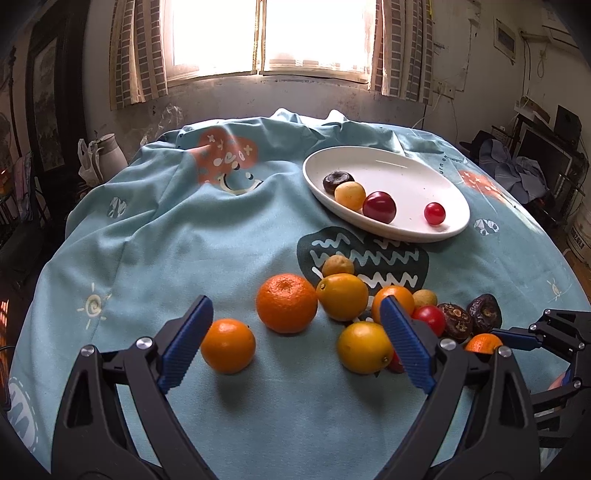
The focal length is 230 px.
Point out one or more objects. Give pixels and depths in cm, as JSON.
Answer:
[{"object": "yellow-orange fruit", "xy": [365, 347], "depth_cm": 12.5}, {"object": "white plate", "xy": [406, 177], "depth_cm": 37.2}, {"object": "big mandarin", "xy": [286, 303], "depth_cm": 14.8}, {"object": "white jug", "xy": [107, 157], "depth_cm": 62.5}]

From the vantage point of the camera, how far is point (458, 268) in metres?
0.212

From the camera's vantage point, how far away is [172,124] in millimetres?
881

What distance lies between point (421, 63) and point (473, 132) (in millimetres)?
658

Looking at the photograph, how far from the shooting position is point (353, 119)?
1.064 metres

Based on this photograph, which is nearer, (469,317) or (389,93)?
(469,317)

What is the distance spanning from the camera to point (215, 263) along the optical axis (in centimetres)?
20.6

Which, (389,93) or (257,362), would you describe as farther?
(389,93)

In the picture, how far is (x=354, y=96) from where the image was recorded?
97.7 cm

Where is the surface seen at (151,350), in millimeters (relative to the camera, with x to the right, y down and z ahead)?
(-53, 43, 63)

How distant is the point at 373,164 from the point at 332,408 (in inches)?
15.11

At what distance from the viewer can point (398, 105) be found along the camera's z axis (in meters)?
0.996

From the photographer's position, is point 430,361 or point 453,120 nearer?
point 430,361

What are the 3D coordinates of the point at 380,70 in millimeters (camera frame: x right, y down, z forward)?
(388, -748, 785)

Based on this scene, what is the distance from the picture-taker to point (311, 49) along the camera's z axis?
81.9 centimetres

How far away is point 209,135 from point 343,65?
91.9 centimetres

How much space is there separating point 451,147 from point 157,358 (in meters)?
0.764

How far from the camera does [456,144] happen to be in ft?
3.561
